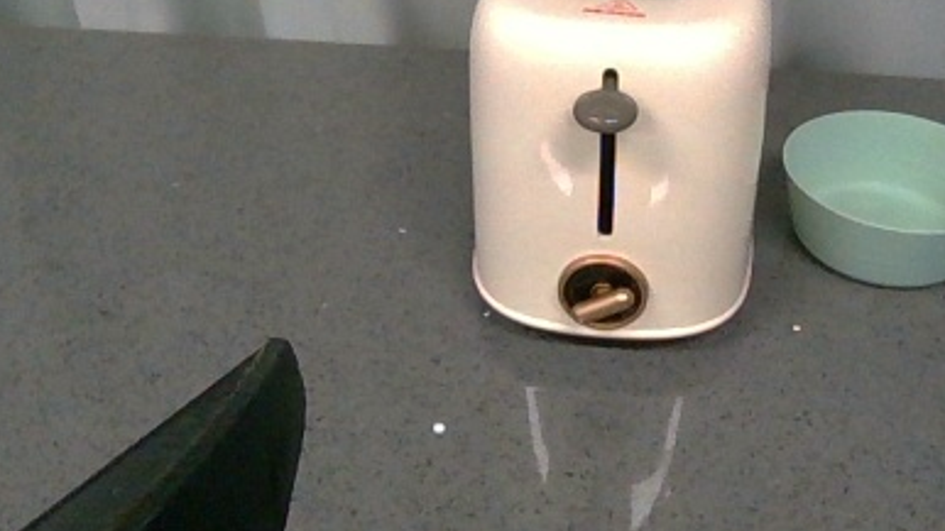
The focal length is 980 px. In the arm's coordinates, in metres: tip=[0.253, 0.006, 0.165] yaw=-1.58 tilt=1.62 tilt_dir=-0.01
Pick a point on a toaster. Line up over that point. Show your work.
Toaster: pixel (623, 138)
Where the gripper would land: below the picture
Offset right in the picture: about 0.006 m
Offset up in the picture: about 0.265 m
Picture right, in the arm's axes = (cos(yaw), sin(yaw)) = (cos(-1.58), sin(-1.58)) = (-0.009, -1.000)
Picture up, in the arm's axes = (-sin(yaw), cos(yaw)) = (1.000, -0.009)
Move = offset right * picture right + offset up * picture up = 0.006 * (-0.009, -1.000) + 0.265 * (1.000, -0.009) = (0.265, -0.008) m
New position = tip + move = (0.253, 0.006) + (0.265, -0.008) = (0.518, -0.002) m
Length of the move = sqrt(0.265^2 + (-0.008)^2) = 0.265 m
Lined up already (within 0.02 m)? 0.265 >= 0.02, so no
